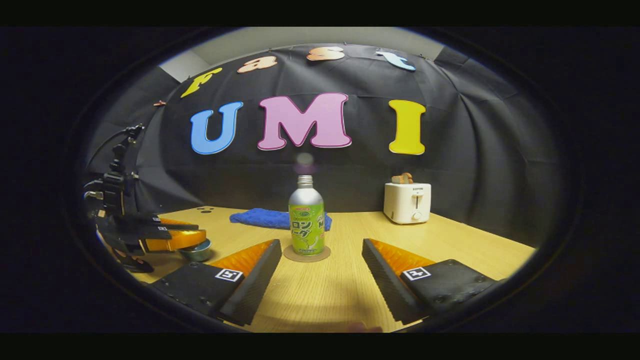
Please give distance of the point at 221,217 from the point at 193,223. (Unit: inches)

4.9

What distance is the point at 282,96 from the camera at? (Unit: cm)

54.5

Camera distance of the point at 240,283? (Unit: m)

0.066

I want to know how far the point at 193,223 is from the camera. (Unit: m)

0.434

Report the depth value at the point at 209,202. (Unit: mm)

666

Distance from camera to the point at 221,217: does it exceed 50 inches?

no

